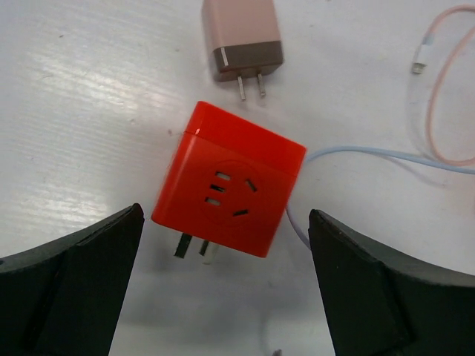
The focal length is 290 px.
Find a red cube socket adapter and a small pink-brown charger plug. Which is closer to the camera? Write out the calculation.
Red cube socket adapter: at (237, 170), depth ≈ 13.3 cm
Small pink-brown charger plug: at (243, 37), depth ≈ 16.0 cm
Depths: 13.3 < 16.0
Answer: red cube socket adapter
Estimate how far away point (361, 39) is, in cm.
20.8
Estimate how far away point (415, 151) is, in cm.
22.7
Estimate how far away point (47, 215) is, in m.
0.170
